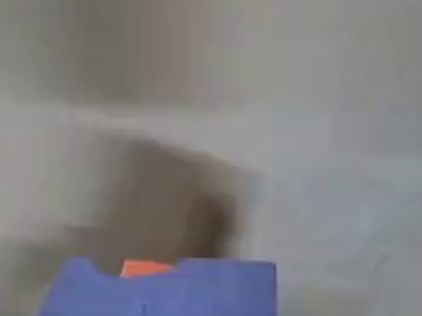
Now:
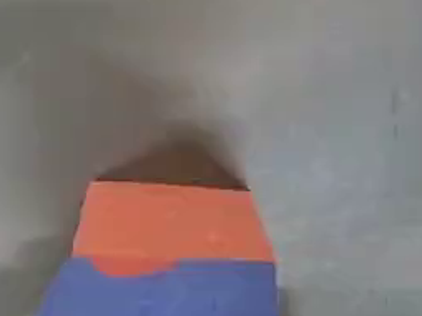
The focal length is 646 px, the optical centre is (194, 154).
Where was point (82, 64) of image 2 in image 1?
[195, 101]
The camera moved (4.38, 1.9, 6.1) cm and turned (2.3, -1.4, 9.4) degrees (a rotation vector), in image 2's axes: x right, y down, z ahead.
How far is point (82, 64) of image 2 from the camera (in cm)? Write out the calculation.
In image 1: (195, 101)
Lens distortion: small
Corrected for the turn = (195, 101) rotated by (-2.3, 1.4, -9.4) degrees = (204, 126)
Shift in x = 204 - 82 = 122 px
Pixels from centre = 204 - 194 = 10 px
Depth = (focal length × move right - pixels from centre × move ahead) / shift = (646 × 4.38 - 10 × 6.1) / 122 = (2829.48 - 61) / 122 = 2768.48 / 122 = 22.7 cm
